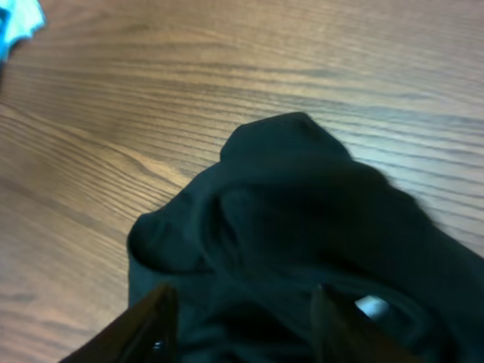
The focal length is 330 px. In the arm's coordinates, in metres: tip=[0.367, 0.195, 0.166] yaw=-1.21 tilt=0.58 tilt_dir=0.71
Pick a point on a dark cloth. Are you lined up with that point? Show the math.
Dark cloth: pixel (289, 221)
Going straight down, the gripper lands at: (289, 249)
Offset right in the picture ≈ 0.001 m
Offset up in the picture ≈ 0.021 m
Picture right, in the arm's axes = (cos(yaw), sin(yaw)) = (cos(-1.21), sin(-1.21)) = (0.353, -0.936)
Picture up, in the arm's axes = (-sin(yaw), cos(yaw)) = (0.936, 0.353)
Move = offset right × picture right + offset up × picture up = 0.001 × (0.353, -0.936) + 0.021 × (0.936, 0.353) = (0.020, 0.006) m
Goal = tip + move = (0.367, 0.195) + (0.020, 0.006) = (0.387, 0.201) m
Length of the move = √(0.020² + 0.006²) = 0.021 m
Lined up (within 0.02 m)? 0.021 ≥ 0.02, so no
